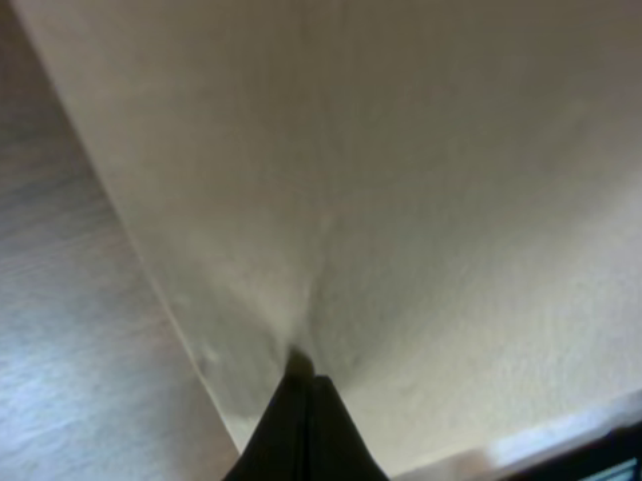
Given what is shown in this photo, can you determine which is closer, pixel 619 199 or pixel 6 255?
pixel 6 255

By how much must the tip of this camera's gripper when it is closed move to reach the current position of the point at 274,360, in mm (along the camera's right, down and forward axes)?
(-22, 30, 136)

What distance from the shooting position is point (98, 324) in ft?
0.659

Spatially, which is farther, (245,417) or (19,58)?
(245,417)

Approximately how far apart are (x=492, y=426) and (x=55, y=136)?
1.035 ft

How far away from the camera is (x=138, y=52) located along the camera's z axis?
0.156m

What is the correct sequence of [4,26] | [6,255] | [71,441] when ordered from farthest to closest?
[71,441] → [6,255] → [4,26]

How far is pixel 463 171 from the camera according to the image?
0.689 feet

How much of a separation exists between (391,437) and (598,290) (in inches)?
6.32

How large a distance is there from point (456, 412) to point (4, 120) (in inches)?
11.52

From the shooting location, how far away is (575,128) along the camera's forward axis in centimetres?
21.4

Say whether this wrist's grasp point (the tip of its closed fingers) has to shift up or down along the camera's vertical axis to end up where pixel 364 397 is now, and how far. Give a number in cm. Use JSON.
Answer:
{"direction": "down", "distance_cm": 6.1}

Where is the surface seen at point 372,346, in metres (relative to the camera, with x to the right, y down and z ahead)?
(0.029, 0.060, 0.245)

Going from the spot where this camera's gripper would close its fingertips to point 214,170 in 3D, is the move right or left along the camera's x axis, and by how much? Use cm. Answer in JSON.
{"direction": "left", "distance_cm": 4.2}

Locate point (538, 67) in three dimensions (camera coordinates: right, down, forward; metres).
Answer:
(0.098, -0.078, 0.196)

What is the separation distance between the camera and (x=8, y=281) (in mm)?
183

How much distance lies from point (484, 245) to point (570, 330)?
10.2 cm

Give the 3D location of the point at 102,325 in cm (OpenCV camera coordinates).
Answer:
(-10.3, 4.0, 20.2)

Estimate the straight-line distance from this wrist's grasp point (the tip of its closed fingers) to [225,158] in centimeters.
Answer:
11.6

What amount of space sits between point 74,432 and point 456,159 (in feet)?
0.790

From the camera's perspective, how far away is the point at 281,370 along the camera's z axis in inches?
9.27

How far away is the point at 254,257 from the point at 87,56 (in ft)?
0.341

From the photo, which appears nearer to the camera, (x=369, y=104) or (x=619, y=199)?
(x=369, y=104)

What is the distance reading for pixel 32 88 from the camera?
15.4 cm

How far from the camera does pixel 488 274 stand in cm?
24.2

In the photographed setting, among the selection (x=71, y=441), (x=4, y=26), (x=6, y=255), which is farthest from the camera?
(x=71, y=441)

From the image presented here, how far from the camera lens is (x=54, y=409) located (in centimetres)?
21.6
